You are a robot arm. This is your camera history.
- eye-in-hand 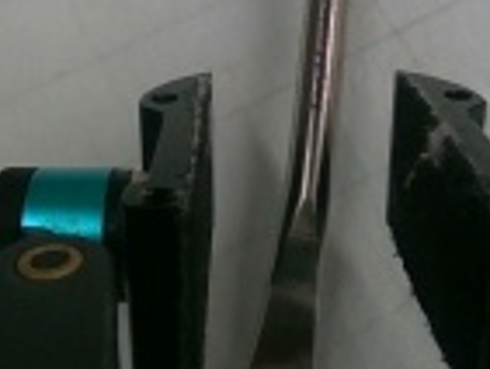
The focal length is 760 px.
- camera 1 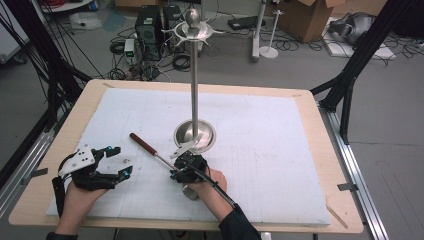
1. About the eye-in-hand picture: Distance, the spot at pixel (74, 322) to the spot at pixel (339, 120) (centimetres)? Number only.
7.4
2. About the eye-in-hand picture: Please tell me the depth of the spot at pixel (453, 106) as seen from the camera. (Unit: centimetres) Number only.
8.4
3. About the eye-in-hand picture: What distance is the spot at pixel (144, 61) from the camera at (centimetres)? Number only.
13.0
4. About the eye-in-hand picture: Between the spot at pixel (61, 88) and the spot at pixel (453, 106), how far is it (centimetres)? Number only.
7.1
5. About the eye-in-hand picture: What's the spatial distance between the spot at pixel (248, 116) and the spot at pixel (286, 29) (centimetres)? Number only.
1.8
